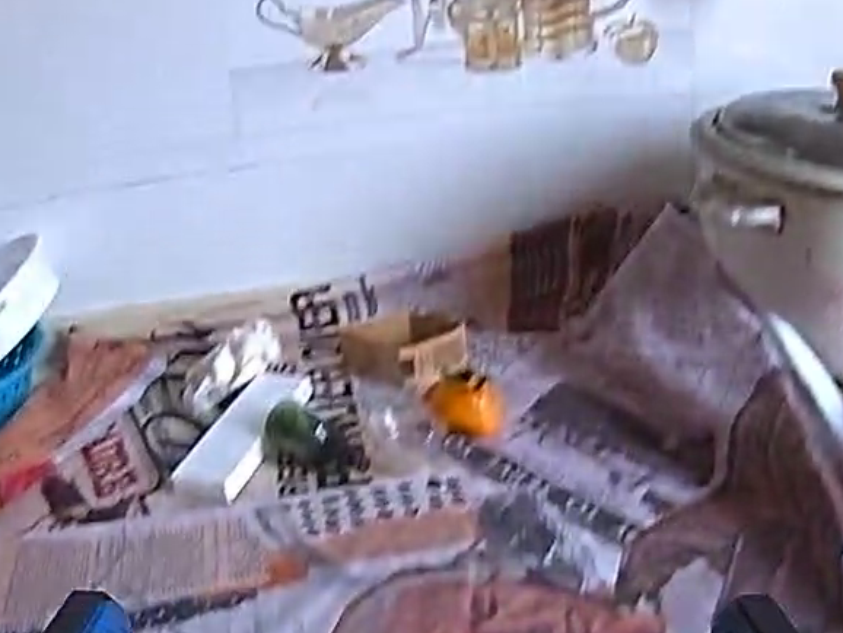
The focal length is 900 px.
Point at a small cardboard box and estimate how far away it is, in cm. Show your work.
Location: (410, 344)
Edges: (342, 352), (468, 352)
Size in pixels = 468 - 342 = 126 px
Physical size ≈ 11.1 cm
Depth = focal length × physical size / size in pixels = 900 × 11.1 / 126 = 79.3 cm
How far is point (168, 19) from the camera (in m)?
0.736
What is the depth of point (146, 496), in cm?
65.5
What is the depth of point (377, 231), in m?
0.854
